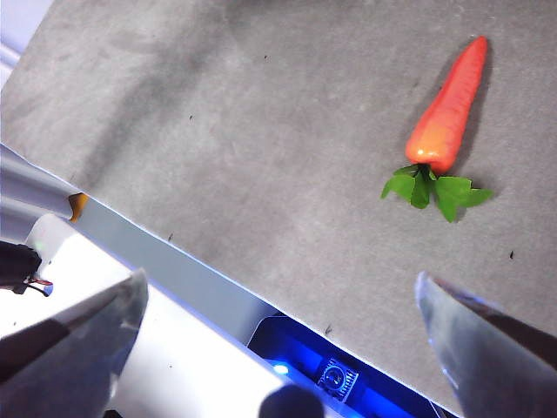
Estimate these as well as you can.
need to line up on the carrot @ column 433, row 143, how much each way
Answer: right: 4.9 inches and up: 0.1 inches
How far forward is the carrot @ column 433, row 143, measured from the fingertips along where the gripper points?
Answer: roughly 8.4 inches
